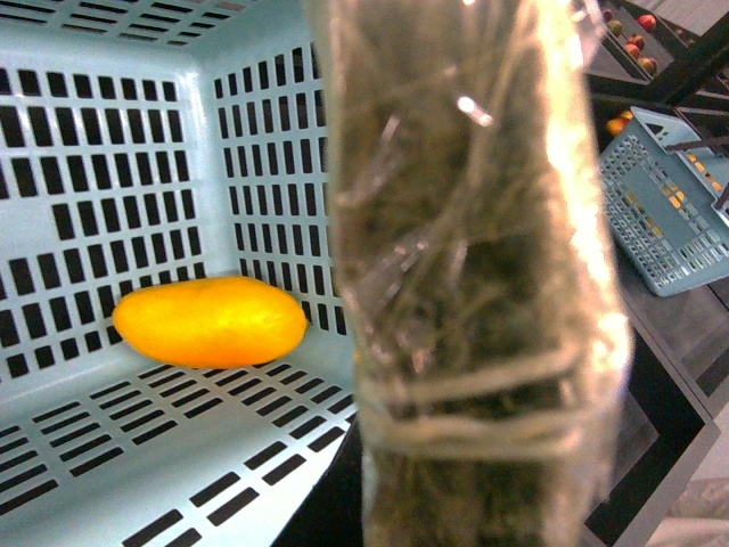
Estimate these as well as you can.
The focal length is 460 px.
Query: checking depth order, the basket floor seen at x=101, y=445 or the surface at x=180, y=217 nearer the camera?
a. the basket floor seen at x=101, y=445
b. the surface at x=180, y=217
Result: a.
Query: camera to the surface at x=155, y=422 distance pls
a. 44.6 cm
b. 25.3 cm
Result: b.
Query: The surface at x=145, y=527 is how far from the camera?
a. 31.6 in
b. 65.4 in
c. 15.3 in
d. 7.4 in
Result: d.
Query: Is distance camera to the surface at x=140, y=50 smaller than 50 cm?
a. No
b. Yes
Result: b.
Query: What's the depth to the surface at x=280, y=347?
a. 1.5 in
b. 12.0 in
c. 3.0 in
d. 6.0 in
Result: b.
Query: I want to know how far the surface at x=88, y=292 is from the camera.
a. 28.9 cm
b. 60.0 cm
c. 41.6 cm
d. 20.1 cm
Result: a.
